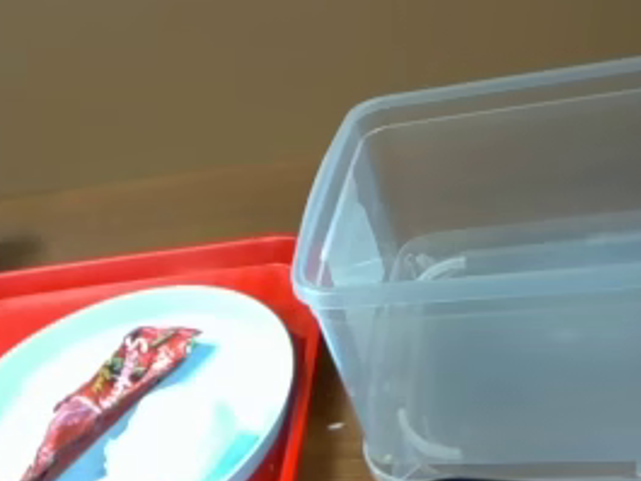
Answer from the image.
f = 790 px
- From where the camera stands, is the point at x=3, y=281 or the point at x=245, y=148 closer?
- It looks like the point at x=3, y=281 is nearer.
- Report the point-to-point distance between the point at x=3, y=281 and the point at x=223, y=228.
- The distance is about 0.16 m.
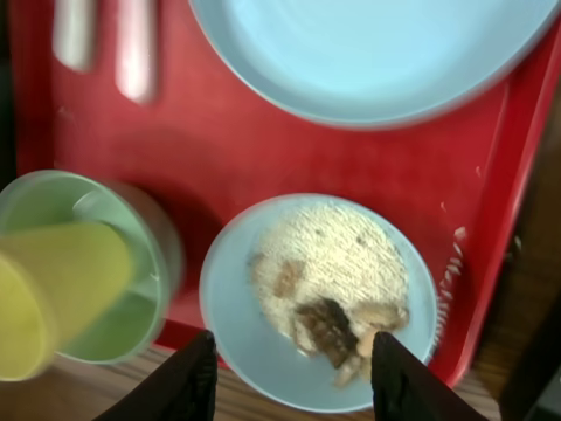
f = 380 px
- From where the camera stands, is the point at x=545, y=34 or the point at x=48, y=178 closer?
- It looks like the point at x=545, y=34 is nearer.
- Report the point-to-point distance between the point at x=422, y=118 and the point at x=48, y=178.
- The distance is about 0.21 m.
